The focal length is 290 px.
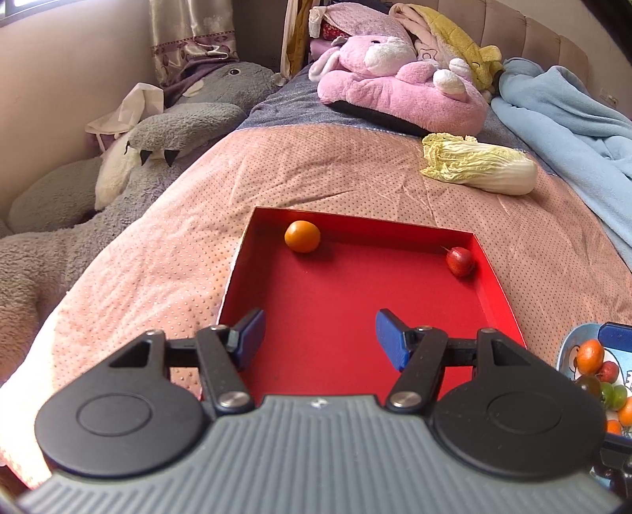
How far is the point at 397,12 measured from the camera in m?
0.983

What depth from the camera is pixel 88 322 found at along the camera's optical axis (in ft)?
0.666

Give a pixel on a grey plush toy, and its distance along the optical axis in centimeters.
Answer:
(189,115), 69.7 centimeters

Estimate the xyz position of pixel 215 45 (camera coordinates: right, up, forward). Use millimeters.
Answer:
(-480, 901, 1053)

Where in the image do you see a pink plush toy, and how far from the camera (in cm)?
(402, 82), 49.0 cm

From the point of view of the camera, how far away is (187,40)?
3.338 ft

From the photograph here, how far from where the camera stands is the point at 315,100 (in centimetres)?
62.0

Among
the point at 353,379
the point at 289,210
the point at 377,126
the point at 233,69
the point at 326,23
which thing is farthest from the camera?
the point at 233,69

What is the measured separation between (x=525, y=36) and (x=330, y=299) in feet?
6.935

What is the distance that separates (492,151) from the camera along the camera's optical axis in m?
0.393

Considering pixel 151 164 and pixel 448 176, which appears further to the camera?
pixel 151 164

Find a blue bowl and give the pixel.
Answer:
[569, 339]

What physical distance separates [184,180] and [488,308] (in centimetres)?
41.1

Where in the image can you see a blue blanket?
(565, 110)

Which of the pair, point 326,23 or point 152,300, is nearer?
point 152,300

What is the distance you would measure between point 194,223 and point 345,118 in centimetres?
39.5

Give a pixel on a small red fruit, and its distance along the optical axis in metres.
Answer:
(460, 260), 0.274 metres

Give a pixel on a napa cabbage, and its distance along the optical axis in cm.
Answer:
(479, 164), 39.4 cm

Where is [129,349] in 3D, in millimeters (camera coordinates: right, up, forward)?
(-63, -35, 77)

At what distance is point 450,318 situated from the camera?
246 mm

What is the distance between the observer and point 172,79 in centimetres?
107.3

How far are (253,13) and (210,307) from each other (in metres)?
1.611

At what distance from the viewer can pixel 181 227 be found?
0.287 meters
